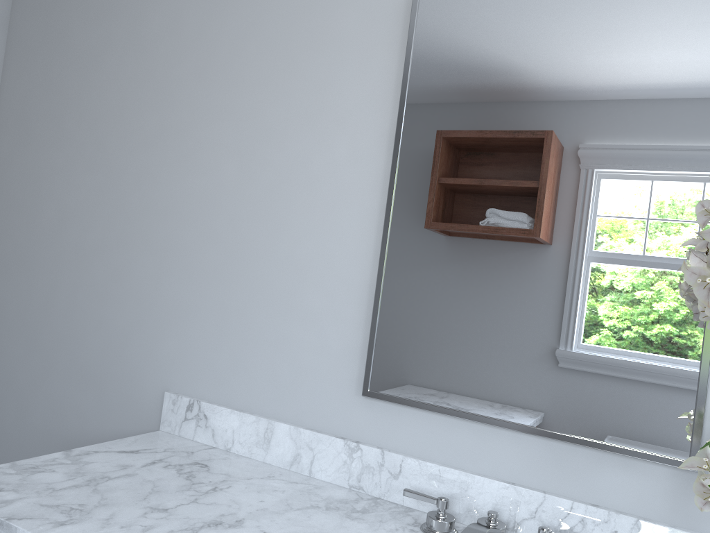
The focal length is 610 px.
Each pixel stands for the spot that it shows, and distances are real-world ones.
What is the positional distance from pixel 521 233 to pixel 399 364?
40cm

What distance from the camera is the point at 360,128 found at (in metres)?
1.53

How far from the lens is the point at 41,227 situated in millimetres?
2062

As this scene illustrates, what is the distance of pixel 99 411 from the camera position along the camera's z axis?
6.14ft

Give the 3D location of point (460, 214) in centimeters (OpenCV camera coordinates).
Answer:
(23, -12, 137)

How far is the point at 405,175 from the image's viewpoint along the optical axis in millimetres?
1440

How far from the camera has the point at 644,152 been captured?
1208 millimetres

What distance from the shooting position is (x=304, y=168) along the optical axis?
1.60 metres

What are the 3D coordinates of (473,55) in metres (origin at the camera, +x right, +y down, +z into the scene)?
(0.27, -0.47, 1.39)

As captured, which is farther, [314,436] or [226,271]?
[226,271]

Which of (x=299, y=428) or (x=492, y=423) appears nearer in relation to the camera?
(x=492, y=423)

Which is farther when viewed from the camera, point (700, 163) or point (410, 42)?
point (410, 42)

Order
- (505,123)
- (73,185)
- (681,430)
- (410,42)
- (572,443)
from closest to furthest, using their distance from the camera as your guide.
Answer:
(681,430) → (572,443) → (505,123) → (410,42) → (73,185)

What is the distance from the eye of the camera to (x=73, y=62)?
205 centimetres

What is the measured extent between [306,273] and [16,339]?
1.16 meters

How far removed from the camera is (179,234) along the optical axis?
1.78 metres

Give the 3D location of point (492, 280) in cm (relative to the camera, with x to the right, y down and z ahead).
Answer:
(30, 3, 132)

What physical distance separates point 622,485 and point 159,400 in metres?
1.23

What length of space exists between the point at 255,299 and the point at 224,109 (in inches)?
21.7

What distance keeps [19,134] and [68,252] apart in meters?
0.52

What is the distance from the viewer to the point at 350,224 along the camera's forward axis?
1.53 metres

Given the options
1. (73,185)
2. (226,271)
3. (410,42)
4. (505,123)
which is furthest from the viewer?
(73,185)

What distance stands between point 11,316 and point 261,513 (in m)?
1.35
